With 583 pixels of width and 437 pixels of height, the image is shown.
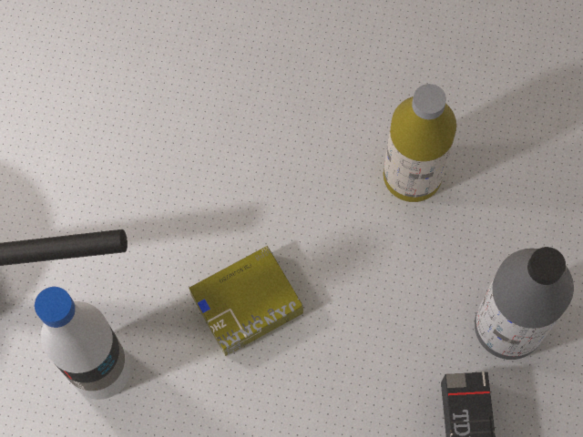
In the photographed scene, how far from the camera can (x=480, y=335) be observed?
113.3cm

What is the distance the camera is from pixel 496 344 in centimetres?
110.9

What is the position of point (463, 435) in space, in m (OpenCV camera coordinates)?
(0.161, 0.204, 1.075)

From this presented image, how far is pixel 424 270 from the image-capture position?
1175mm

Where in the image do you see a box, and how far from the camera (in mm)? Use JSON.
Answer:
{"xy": [246, 300], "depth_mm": 1137}

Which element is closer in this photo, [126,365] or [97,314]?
[97,314]

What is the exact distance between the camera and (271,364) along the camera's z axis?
3.747ft

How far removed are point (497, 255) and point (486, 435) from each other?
0.651ft

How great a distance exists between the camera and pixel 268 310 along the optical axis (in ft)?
3.716

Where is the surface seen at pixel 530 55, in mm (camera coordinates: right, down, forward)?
(263, -179, 1261)

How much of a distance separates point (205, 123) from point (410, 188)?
236 mm

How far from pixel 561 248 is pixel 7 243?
55.5 cm

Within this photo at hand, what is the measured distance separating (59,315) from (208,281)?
0.803 ft

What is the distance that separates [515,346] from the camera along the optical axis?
1092mm

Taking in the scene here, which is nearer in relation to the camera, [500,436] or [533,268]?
[533,268]

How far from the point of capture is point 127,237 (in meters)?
1.192

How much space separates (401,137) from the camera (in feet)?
3.560
